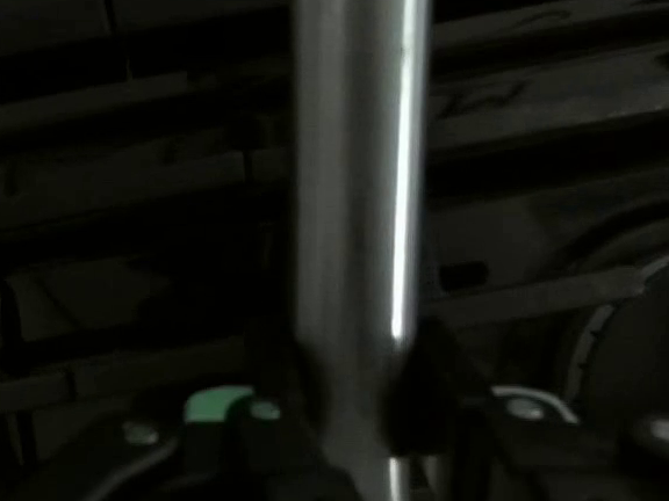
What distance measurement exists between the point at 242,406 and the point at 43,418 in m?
0.188

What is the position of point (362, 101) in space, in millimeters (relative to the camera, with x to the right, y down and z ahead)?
(4, -26, 150)

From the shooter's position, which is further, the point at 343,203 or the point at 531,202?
the point at 531,202

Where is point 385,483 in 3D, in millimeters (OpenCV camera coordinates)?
(9, 44, 165)

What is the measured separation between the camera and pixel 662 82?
256mm

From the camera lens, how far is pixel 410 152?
6.11 inches

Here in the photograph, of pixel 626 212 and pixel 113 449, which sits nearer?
pixel 113 449

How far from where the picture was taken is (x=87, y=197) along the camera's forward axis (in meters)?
0.232

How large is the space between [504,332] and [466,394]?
0.171 metres

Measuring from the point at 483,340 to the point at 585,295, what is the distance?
62 mm

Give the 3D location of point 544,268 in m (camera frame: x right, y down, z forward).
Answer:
(0.072, 0.007, 0.316)

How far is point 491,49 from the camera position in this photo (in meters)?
0.295

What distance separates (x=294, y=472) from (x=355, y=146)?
6.6 centimetres

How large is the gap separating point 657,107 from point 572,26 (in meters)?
0.057

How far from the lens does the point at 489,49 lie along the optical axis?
0.295 meters

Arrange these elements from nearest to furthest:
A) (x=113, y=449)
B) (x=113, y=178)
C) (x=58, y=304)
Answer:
(x=113, y=449), (x=113, y=178), (x=58, y=304)

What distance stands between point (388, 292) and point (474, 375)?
0.021 meters

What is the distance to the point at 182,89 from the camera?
276 millimetres

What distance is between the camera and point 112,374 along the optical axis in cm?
23.2

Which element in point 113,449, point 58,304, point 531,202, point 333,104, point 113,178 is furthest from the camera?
point 531,202

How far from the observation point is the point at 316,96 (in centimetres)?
15.2

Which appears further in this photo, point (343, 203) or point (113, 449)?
point (343, 203)

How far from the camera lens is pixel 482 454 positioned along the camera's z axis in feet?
0.434
